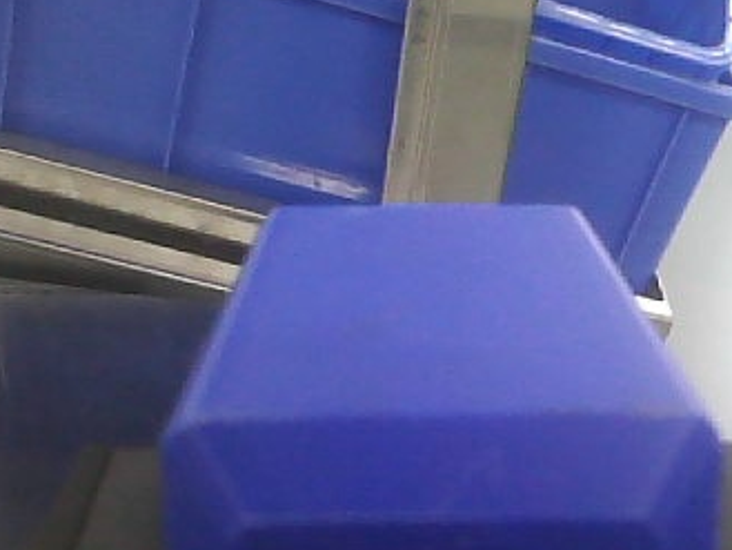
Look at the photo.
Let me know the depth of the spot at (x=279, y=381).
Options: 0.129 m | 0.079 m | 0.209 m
0.079 m
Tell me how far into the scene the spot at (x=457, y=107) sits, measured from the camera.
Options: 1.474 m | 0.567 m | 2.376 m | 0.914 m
0.567 m
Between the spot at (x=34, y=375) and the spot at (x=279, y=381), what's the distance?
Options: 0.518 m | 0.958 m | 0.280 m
0.518 m
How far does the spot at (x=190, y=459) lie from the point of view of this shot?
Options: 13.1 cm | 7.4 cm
7.4 cm
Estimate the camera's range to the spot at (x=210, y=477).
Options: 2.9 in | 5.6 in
2.9 in
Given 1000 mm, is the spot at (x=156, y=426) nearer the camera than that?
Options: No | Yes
Yes
